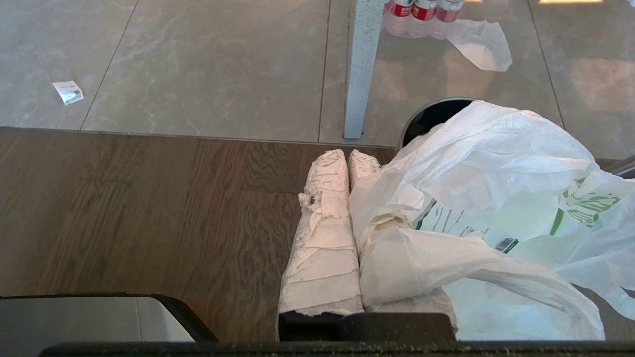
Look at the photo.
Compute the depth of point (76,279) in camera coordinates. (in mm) 684
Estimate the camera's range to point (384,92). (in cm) 87.4
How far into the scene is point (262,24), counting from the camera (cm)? 98.5
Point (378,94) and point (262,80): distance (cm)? 32.5
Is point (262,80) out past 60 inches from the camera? no
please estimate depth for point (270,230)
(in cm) 71.9
